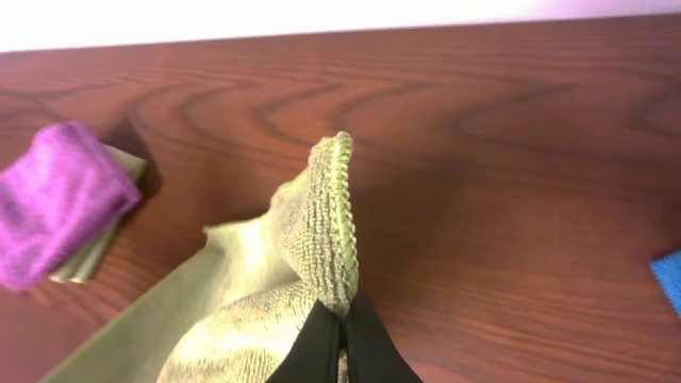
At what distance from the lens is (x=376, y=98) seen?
0.33 meters

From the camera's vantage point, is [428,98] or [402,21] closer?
[428,98]

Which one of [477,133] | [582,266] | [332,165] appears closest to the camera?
[332,165]

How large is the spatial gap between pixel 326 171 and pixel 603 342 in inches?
9.32

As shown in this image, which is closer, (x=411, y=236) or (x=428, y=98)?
(x=411, y=236)

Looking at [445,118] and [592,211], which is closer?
[592,211]

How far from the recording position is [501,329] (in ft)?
0.80

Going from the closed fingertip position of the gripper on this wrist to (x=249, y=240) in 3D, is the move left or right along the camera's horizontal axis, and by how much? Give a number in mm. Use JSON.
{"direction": "left", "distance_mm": 82}

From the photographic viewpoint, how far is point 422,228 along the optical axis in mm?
283

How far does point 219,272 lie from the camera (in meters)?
0.33

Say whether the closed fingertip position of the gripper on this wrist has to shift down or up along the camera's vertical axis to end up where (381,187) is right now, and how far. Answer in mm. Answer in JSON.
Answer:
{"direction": "up", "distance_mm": 37}

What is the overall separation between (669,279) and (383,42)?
0.29 meters

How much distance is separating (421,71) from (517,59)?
81 mm

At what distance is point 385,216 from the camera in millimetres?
295

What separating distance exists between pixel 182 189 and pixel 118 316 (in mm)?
141

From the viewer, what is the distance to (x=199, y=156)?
383mm

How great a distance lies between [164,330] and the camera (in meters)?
0.32

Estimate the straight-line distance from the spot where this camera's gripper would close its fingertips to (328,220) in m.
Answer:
0.03

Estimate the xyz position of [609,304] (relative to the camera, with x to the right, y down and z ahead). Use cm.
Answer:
(18.2, 7.7, 22.9)

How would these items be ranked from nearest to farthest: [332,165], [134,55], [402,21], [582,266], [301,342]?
1. [301,342]
2. [332,165]
3. [582,266]
4. [402,21]
5. [134,55]

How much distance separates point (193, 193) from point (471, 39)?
1.044ft

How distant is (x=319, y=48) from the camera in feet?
1.22

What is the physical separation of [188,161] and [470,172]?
29.6 centimetres

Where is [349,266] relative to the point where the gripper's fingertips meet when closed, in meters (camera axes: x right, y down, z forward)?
(0.003, -0.014, -0.002)

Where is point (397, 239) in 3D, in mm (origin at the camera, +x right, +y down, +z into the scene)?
(50, 41, 286)

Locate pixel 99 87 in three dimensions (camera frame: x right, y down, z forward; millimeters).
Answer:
(-335, -144, 482)

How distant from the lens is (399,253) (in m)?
0.28
